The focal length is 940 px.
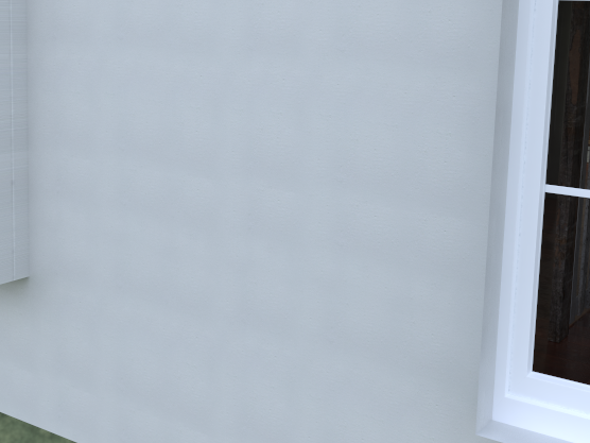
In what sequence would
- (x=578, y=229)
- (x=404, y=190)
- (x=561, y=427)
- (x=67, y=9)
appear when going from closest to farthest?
(x=561, y=427)
(x=404, y=190)
(x=67, y=9)
(x=578, y=229)

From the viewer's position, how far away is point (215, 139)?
3.49 meters

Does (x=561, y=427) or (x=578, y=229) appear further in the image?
(x=578, y=229)

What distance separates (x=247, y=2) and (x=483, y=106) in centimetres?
96

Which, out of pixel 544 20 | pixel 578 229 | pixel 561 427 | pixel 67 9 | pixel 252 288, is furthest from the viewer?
pixel 578 229

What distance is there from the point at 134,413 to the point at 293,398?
833 millimetres

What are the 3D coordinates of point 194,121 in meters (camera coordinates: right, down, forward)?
(-0.38, -0.38, 3.54)

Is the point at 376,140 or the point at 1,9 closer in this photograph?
the point at 376,140

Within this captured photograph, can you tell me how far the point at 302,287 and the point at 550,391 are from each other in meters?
0.96

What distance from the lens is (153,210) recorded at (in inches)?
147

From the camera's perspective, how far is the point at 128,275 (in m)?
3.86

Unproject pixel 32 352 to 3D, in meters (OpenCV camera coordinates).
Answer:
(-1.19, 0.59, 4.28)

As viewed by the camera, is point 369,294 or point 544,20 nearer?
point 544,20

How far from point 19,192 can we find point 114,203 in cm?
52

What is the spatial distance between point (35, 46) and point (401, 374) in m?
2.07

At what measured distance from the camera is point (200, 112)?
3.51 metres

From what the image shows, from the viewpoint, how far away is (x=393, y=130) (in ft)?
10.1

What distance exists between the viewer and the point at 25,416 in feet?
14.4

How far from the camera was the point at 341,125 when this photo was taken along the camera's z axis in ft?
10.5

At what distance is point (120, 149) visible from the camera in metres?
3.77

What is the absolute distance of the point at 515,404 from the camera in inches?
113

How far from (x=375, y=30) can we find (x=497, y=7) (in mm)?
422

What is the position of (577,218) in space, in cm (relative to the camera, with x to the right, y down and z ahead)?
(172, -2, 579)
